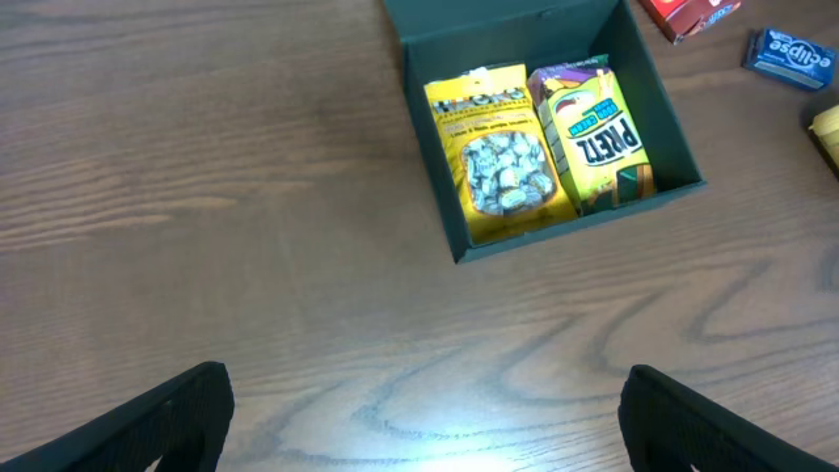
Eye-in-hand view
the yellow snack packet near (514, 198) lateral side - Right.
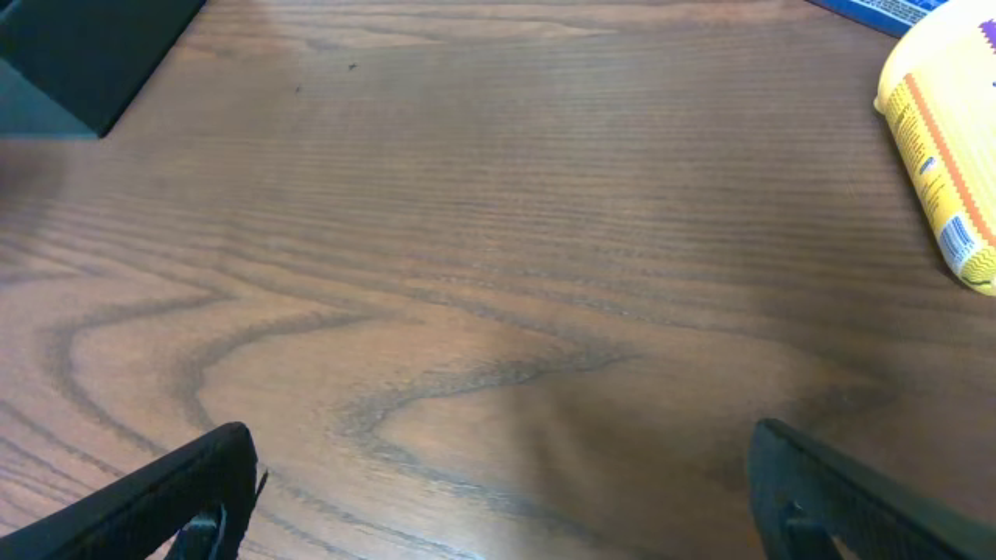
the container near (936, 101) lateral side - Right.
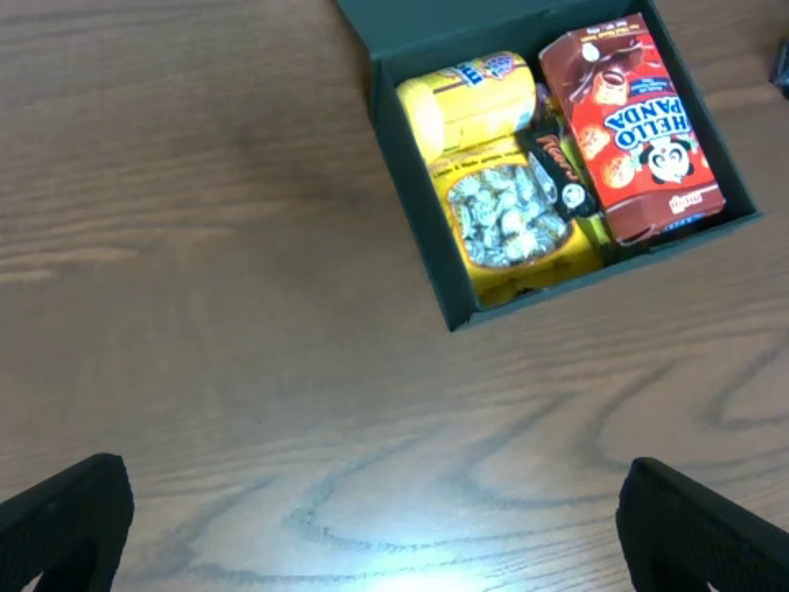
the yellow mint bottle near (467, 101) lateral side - Right.
